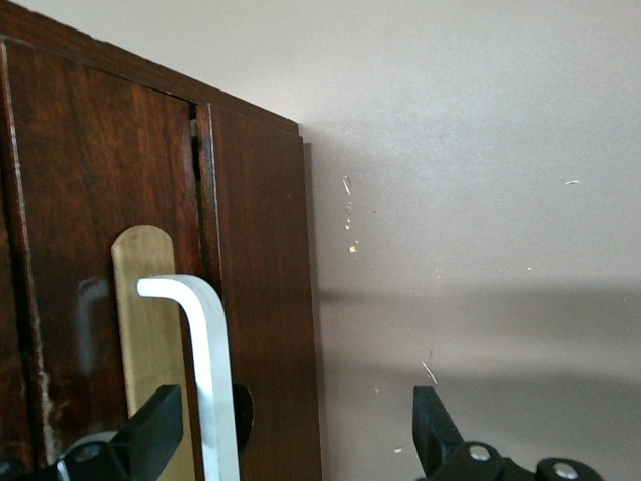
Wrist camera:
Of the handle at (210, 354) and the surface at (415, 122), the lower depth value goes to the handle at (210, 354).
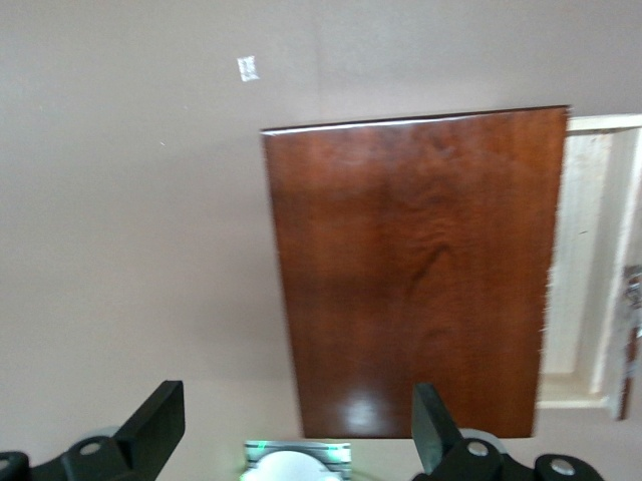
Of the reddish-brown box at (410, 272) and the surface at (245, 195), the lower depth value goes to the reddish-brown box at (410, 272).
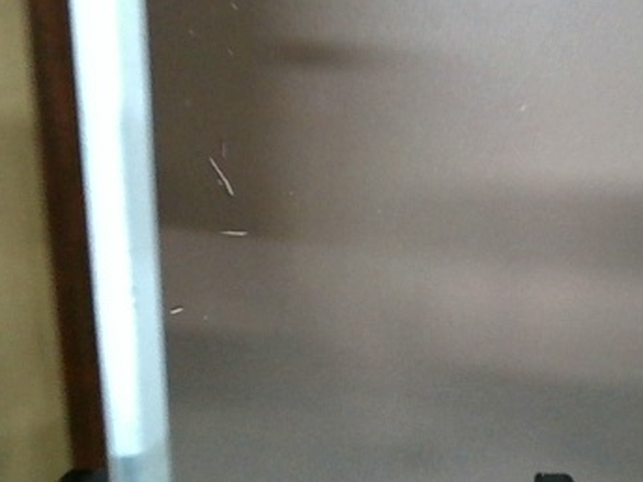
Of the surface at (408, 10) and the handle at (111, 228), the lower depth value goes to the handle at (111, 228).
